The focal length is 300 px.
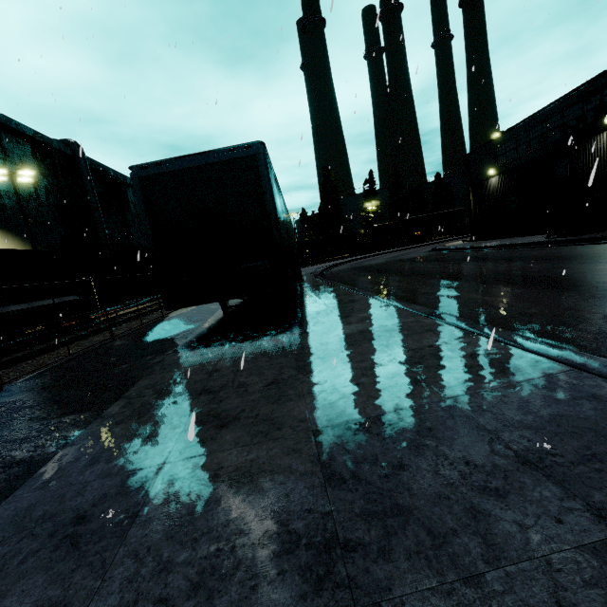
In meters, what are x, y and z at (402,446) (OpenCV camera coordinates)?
(0.72, 1.03, 2.19)

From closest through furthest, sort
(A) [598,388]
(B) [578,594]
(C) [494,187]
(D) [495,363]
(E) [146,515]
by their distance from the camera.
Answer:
(B) [578,594]
(E) [146,515]
(A) [598,388]
(D) [495,363]
(C) [494,187]

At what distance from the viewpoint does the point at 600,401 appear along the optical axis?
7.48 ft

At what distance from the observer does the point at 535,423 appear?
7.13 ft

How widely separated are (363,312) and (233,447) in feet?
15.8

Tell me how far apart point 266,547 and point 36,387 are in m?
7.10

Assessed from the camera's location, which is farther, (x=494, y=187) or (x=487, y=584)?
(x=494, y=187)

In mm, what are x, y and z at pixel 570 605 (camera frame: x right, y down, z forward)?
(1004, 1136, 1142)

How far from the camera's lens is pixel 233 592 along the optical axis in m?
1.41

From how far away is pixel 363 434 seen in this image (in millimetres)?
2408

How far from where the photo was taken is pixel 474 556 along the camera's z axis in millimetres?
1373

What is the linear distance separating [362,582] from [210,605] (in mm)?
697

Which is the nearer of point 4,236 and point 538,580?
point 538,580

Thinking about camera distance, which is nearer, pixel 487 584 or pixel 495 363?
pixel 487 584

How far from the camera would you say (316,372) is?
3.88m

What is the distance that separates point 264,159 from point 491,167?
26481mm

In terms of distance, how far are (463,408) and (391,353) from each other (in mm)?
1556

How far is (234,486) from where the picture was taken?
6.90 ft

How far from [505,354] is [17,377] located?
9.46m

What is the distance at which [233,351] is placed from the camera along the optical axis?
18.4ft

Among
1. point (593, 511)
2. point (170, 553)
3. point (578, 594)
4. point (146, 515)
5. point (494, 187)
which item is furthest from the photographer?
point (494, 187)

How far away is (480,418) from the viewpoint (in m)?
2.34

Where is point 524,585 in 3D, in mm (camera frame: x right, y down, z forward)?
(893, 1143, 1229)
